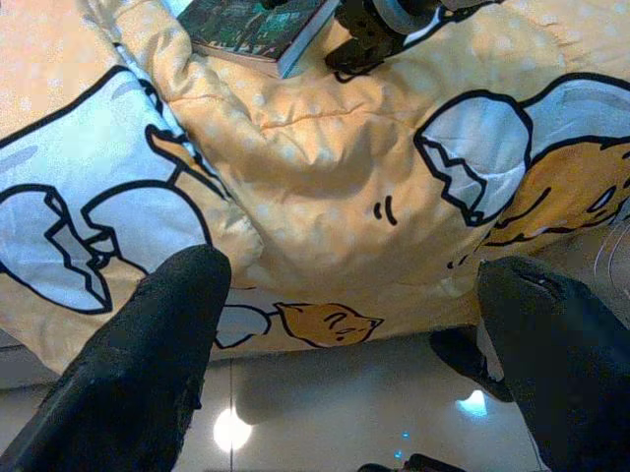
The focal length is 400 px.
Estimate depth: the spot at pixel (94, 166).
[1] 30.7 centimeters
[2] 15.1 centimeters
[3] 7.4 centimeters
1

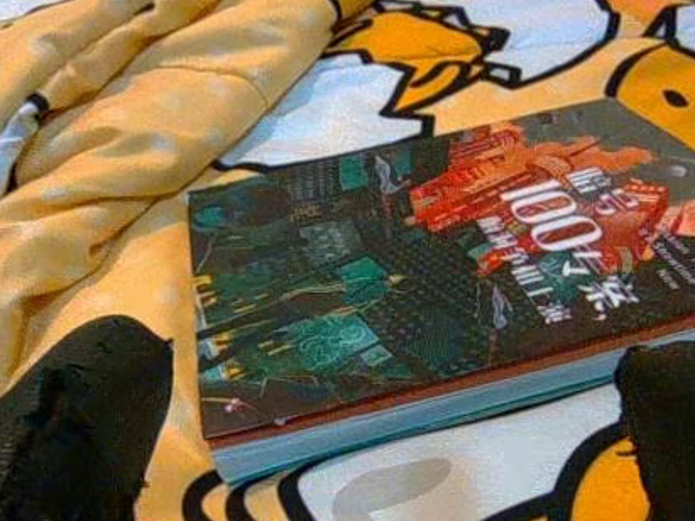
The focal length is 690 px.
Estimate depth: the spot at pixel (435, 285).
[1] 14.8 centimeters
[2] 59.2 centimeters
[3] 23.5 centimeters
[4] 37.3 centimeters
3

